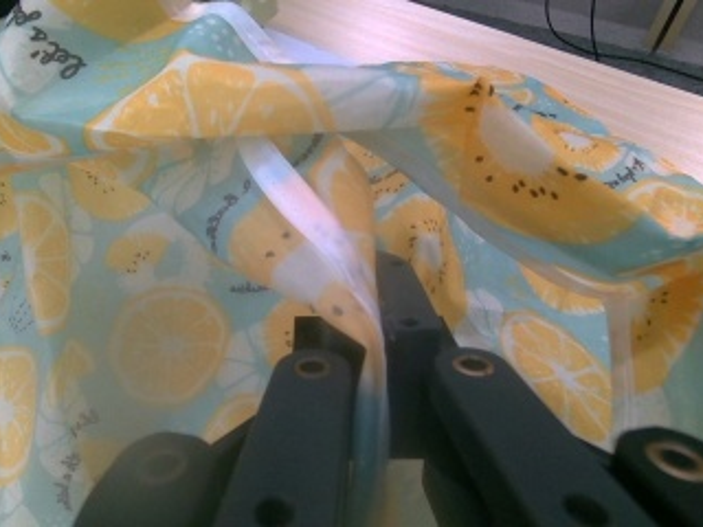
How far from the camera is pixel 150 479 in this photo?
0.05 m

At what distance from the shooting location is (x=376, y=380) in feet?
0.26

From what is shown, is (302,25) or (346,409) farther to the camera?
(302,25)

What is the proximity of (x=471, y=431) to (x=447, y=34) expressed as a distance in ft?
1.13

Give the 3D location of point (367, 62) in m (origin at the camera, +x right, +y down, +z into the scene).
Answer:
(0.011, -0.140, 0.334)

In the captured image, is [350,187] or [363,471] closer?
[363,471]

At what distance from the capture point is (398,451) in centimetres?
7.7

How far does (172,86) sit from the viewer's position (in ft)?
0.28

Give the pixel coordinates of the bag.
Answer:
[185,273]

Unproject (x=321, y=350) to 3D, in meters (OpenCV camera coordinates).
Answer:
(-0.005, 0.014, 0.075)

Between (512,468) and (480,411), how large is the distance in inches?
0.40

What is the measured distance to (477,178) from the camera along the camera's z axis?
0.348ft

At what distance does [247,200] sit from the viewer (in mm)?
90

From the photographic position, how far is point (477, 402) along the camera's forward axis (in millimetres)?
64

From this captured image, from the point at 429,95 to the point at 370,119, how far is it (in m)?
0.01

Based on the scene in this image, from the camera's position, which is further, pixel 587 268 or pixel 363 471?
pixel 587 268

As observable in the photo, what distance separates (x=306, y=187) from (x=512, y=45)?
30.3 centimetres

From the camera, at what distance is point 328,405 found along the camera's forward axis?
6.3 cm
